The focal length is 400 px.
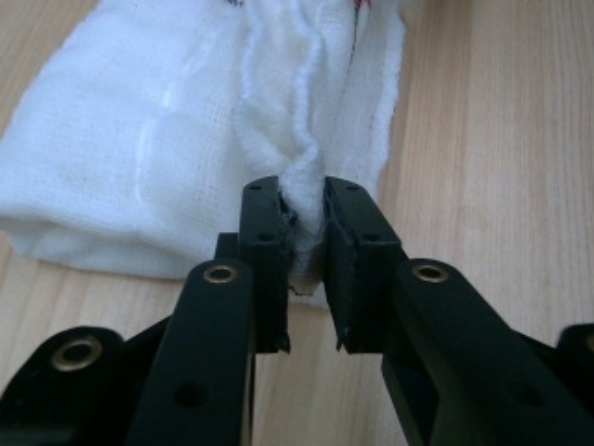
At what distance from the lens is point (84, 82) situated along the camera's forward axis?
0.118m

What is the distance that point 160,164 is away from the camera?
0.102m

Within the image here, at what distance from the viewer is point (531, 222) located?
0.140 meters

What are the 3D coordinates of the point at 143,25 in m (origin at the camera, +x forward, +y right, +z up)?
(0.135, -0.053, 0.068)

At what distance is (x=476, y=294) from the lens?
0.234 feet

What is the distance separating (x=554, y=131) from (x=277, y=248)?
5.11 inches

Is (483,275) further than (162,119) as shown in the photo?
Yes

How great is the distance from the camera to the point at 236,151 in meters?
0.104

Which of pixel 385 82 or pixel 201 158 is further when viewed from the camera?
pixel 385 82

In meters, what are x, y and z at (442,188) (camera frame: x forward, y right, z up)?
(0.147, 0.052, 0.012)

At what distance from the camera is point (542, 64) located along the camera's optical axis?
0.546 ft

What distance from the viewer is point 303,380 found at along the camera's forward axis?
12.4 cm

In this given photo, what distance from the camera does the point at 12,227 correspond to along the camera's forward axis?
114 millimetres

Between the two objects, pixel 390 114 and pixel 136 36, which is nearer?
pixel 136 36

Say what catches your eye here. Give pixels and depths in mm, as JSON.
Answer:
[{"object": "cloth", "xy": [138, 140], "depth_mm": 108}]

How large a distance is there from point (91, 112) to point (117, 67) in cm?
2.0

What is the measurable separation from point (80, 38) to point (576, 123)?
0.179 meters
